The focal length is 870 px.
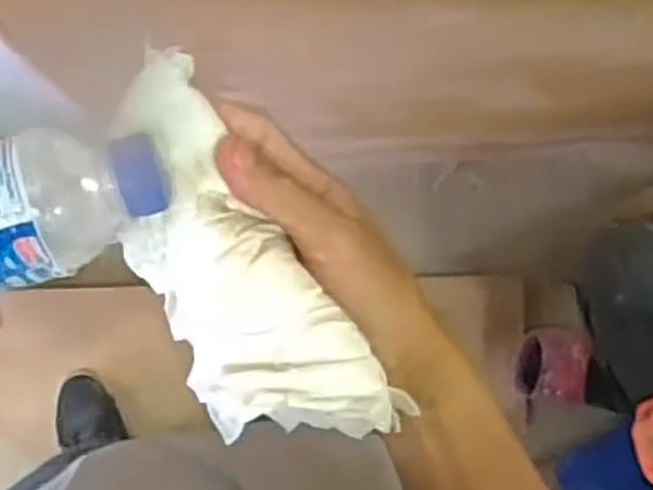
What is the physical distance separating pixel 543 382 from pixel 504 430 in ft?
3.33

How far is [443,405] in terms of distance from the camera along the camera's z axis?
14.69 inches

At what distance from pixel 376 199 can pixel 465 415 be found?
998mm

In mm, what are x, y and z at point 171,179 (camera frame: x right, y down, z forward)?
(-63, -26, 350)

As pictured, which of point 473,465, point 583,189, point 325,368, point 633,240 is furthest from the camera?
point 583,189

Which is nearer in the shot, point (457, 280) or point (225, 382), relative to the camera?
point (225, 382)

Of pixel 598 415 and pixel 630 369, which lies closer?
pixel 630 369

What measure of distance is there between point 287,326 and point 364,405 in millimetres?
44

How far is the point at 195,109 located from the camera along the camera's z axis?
1.153 ft

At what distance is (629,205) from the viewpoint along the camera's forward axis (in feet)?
4.75

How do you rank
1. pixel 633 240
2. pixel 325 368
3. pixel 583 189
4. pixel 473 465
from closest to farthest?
1. pixel 325 368
2. pixel 473 465
3. pixel 633 240
4. pixel 583 189

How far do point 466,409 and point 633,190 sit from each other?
3.799ft

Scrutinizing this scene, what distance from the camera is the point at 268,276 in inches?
13.71

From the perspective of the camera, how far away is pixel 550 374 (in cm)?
133.8

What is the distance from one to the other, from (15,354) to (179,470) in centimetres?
80.4

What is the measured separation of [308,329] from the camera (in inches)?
13.51

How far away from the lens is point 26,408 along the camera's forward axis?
1222 mm

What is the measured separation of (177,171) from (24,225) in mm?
68

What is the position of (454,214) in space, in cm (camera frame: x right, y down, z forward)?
(20.0, -4.7, 137.2)

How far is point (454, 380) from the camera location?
37.1cm

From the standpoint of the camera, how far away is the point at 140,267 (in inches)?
14.37

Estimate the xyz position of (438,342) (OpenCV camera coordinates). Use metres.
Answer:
(0.047, 0.041, 0.370)

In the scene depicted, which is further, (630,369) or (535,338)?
(535,338)
